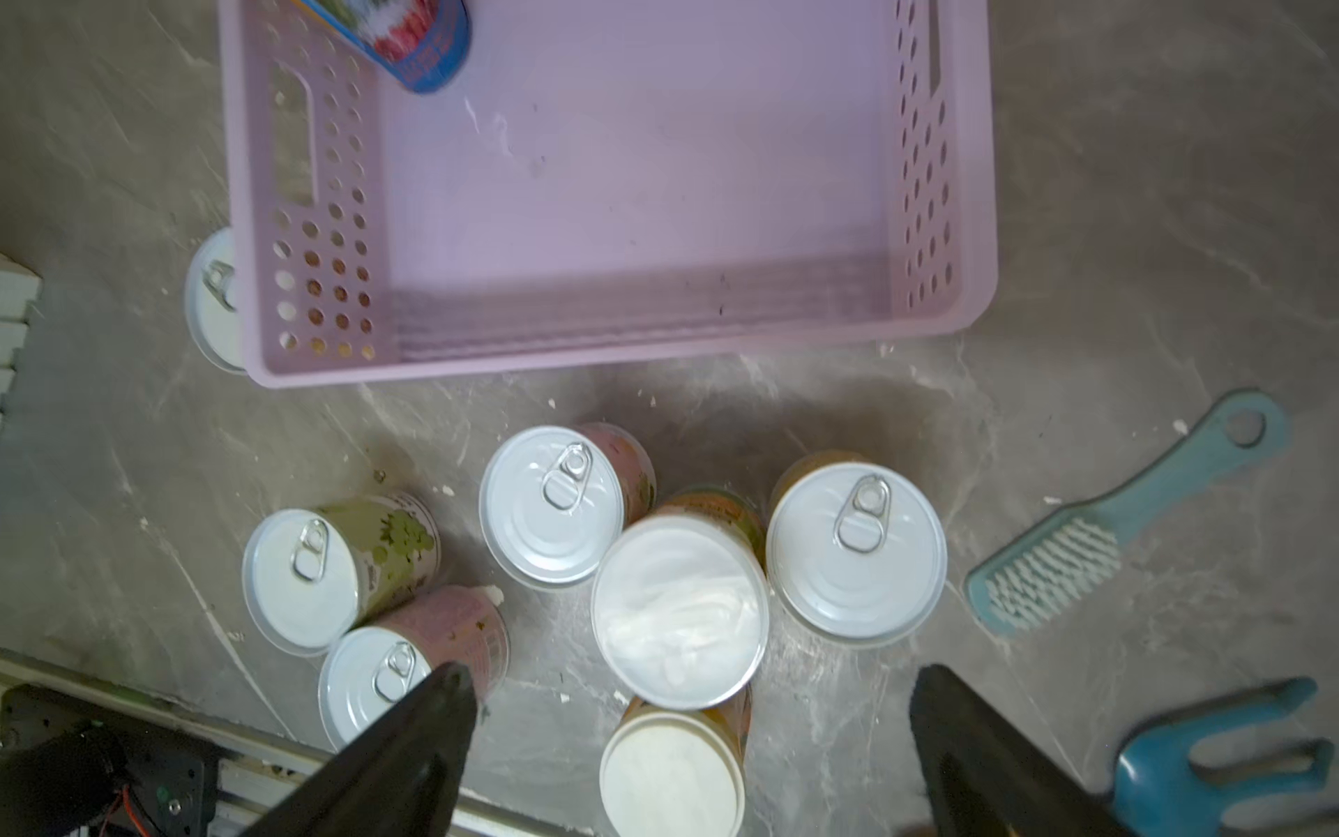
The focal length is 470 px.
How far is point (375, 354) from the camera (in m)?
0.296
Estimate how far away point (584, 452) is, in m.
0.230
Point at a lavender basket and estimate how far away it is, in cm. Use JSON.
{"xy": [616, 182], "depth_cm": 28.4}
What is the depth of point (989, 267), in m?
0.177
